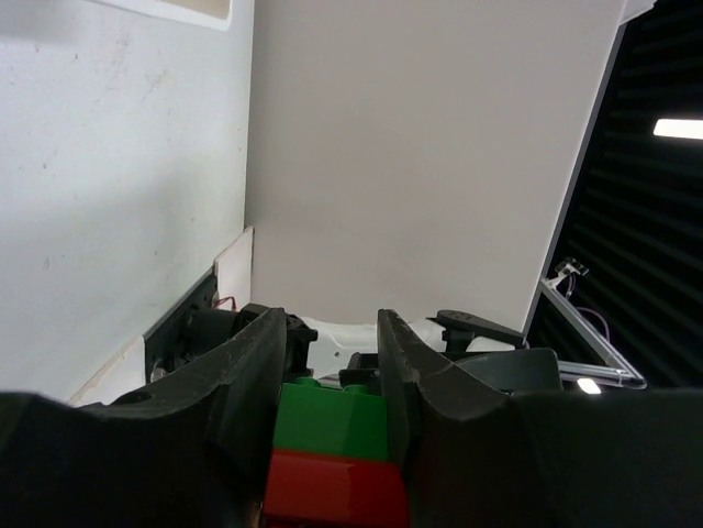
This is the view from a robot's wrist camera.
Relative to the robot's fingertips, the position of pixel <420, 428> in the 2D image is lower.
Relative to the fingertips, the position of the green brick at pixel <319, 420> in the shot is lower.
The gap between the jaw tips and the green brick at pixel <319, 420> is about 5 cm.
